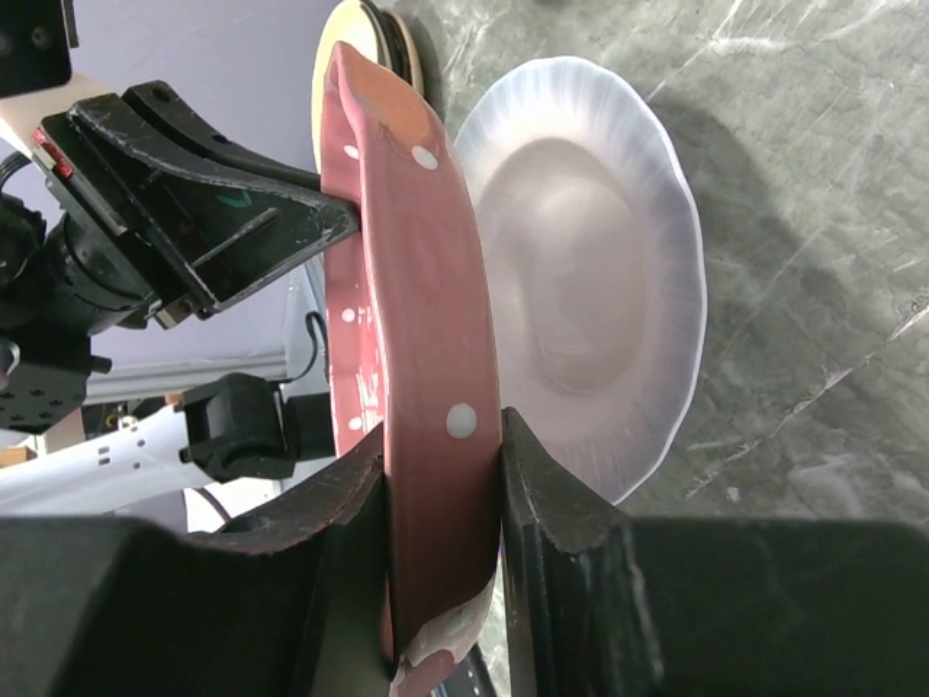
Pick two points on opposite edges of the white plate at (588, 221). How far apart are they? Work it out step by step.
True span ≈ 15.7 cm
Edges: (554, 58), (633, 490)
Apparent span = √((633 - 554)² + (490 - 58)²) = 439 px
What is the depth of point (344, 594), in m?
0.07
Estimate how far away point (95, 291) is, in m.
0.28
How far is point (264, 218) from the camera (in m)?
0.24
